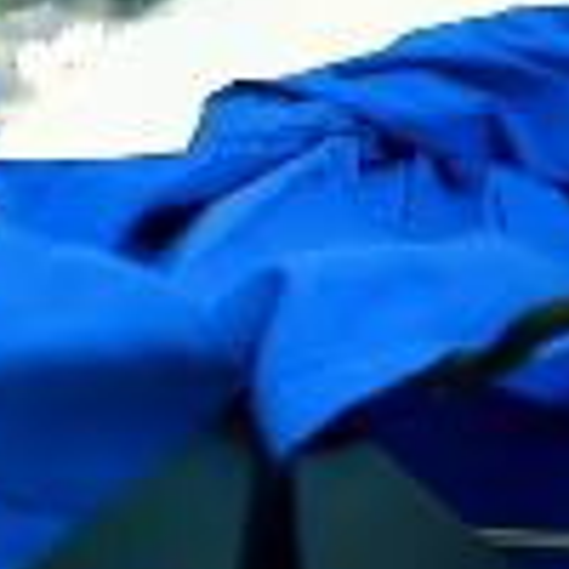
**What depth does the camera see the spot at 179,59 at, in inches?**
23.5 in

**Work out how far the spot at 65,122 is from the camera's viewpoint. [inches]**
23.1 in

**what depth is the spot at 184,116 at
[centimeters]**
59.3 cm

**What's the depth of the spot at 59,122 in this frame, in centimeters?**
58.6 cm

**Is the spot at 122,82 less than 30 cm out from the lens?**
no

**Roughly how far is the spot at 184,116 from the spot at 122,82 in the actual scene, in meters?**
0.032 m

